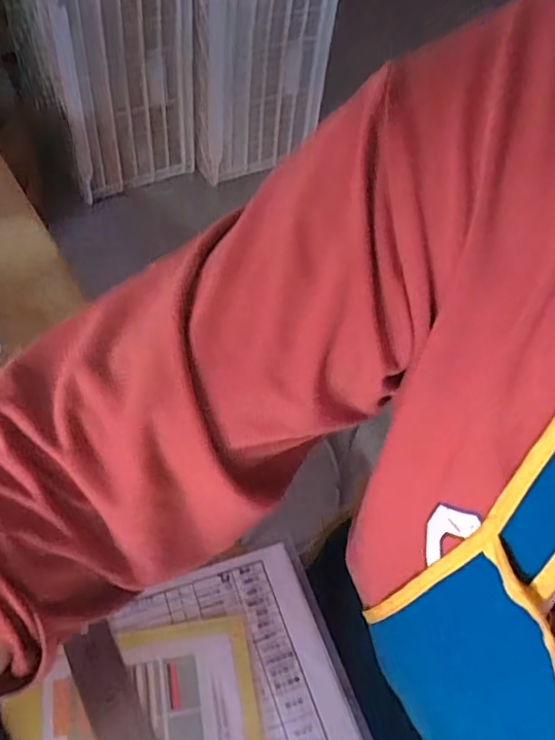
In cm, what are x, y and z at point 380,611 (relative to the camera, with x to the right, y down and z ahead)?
(5.0, 11.9, 29.5)

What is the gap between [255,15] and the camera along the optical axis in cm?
148.4

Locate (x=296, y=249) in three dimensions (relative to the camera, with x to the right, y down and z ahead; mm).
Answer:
(6, -43, 224)

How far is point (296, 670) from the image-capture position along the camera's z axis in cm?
34.9

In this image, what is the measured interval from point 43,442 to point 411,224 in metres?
0.158

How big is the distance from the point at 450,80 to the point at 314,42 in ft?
5.098

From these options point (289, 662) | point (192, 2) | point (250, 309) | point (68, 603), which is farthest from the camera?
point (192, 2)

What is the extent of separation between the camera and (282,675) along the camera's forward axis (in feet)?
1.136

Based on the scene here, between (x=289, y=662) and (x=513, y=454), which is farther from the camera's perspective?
(x=289, y=662)

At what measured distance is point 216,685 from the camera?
0.339m

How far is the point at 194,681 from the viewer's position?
0.339 meters

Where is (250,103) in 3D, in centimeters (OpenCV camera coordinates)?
(-7.4, -70.0, 163.5)

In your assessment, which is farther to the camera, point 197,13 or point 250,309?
point 197,13

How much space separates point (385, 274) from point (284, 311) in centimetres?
3.8

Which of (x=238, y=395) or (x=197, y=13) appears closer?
(x=238, y=395)

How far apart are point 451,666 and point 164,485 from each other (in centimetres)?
17.7

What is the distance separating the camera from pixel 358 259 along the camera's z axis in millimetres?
217

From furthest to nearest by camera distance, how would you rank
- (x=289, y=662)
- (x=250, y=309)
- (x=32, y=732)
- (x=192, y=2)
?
1. (x=192, y=2)
2. (x=289, y=662)
3. (x=32, y=732)
4. (x=250, y=309)

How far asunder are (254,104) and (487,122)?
1569 mm

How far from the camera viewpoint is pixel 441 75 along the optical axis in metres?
0.212

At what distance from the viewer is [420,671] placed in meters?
0.316

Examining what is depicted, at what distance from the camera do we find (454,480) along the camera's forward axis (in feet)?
0.795

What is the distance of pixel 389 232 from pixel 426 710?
0.827ft
